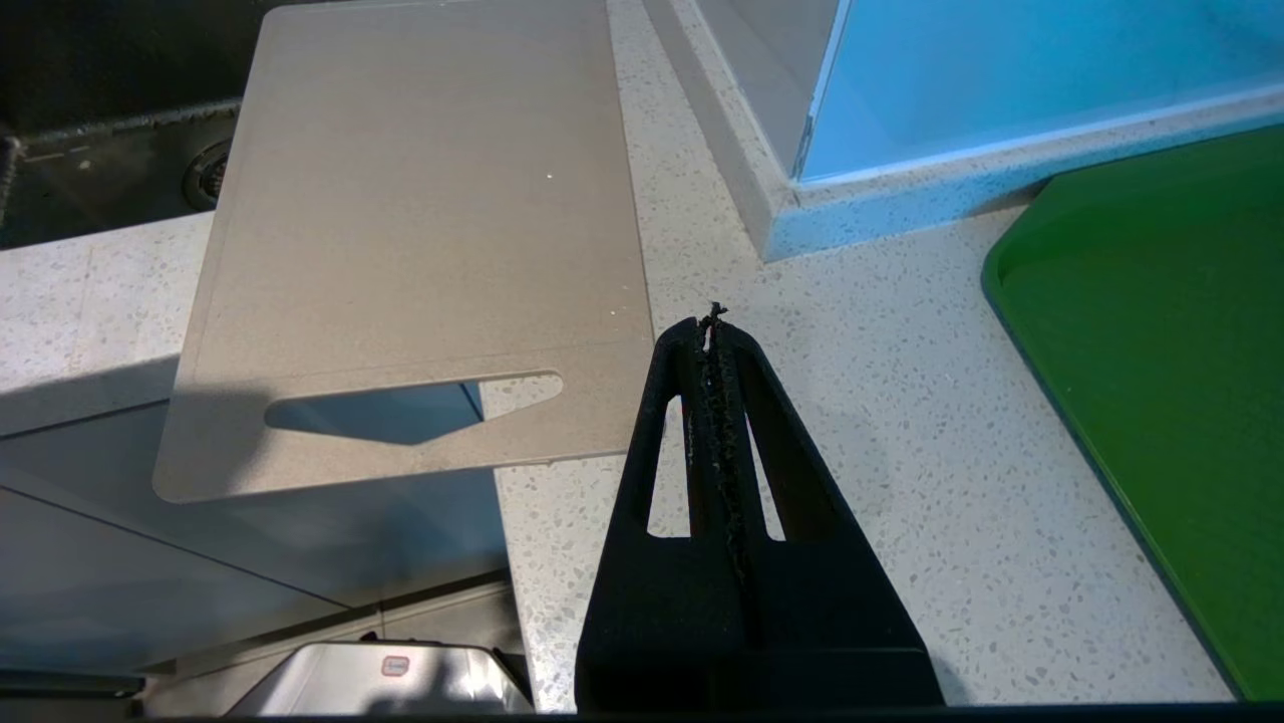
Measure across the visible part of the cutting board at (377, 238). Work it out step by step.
Real span ≈ 25.8 cm
Edge pixels: (204, 258), (636, 210)
Span in pixels = √((636 - 204)² + (258 - 210)²) = 435 px
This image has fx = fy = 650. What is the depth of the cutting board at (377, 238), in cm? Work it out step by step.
Distance = focal length · real span / span in pixels = 650 · 25.8 / 435 = 38.6 cm
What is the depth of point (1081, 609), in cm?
29.0
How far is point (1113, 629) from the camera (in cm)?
28.6
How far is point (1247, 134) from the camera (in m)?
0.396
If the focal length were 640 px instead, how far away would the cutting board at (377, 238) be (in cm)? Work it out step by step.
Distance = focal length · real span / span in pixels = 640 · 25.8 / 435 = 38.0 cm
